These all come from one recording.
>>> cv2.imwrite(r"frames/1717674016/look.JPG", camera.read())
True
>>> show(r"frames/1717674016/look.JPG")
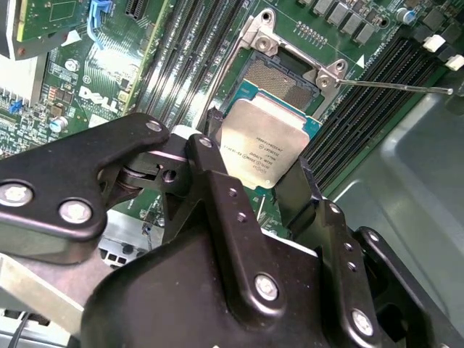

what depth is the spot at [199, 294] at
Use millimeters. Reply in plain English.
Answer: It's roughly 60mm from the lens.
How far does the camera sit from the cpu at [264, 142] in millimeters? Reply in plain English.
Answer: 144mm or so.
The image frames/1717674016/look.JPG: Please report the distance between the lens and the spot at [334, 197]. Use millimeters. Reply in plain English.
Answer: 235mm or so.
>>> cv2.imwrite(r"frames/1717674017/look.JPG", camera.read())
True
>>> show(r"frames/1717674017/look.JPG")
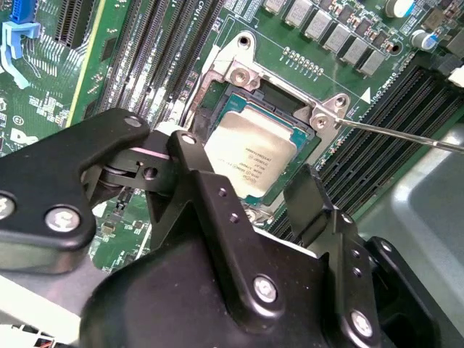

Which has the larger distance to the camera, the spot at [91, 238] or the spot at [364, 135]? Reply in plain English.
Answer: Farther: the spot at [364, 135]
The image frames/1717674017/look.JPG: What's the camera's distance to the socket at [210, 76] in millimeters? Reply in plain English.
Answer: Somewhere near 134mm.
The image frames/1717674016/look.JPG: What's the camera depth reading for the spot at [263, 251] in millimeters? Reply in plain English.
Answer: Estimated at 71mm.
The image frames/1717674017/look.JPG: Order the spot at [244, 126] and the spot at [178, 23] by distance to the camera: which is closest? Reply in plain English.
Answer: Looks like the spot at [178, 23].
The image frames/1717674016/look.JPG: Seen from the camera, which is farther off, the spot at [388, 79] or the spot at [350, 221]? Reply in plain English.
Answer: The spot at [350, 221] is deeper.
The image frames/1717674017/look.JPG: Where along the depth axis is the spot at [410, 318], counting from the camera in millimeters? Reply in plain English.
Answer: It's 92mm away.
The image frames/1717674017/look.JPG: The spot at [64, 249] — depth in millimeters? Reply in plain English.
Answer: About 55mm from the camera.
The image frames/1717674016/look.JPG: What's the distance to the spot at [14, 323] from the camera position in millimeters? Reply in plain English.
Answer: Its depth is about 206mm.
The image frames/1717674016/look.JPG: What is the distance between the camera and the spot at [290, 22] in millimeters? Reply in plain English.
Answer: The depth is 167mm.
